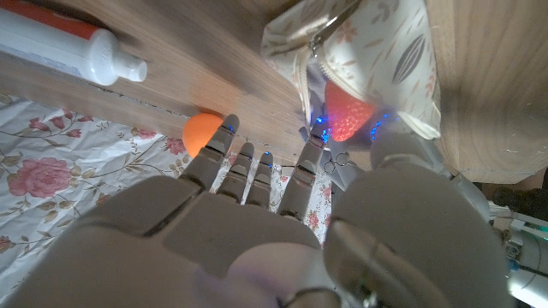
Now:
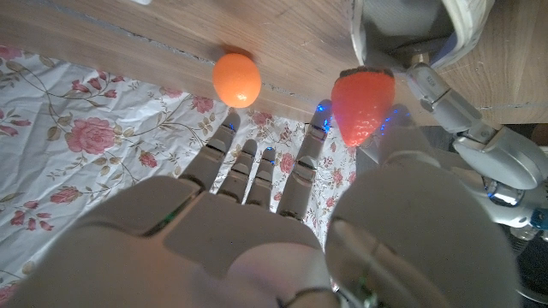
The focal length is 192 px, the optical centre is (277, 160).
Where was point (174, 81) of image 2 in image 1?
[147, 124]
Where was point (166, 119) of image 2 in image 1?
[134, 160]
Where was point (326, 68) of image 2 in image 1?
[295, 131]
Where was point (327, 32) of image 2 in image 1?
[291, 109]
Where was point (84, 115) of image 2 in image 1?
[37, 155]
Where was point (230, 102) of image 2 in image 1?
hidden
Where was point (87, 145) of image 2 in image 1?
[34, 188]
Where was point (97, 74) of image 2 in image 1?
[62, 113]
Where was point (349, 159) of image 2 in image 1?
[325, 202]
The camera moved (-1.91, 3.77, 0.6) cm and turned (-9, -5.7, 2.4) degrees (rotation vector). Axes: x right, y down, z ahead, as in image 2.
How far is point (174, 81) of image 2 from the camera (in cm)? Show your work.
Match in image 1: (147, 124)
Lens distortion: small, but non-square pixels can throw off triangulation
Depth by eye ~ 45.7 cm
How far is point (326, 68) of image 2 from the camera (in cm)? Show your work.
Match in image 1: (295, 131)
Lens distortion: small, but non-square pixels can throw off triangulation
Depth by eye ~ 30.2 cm
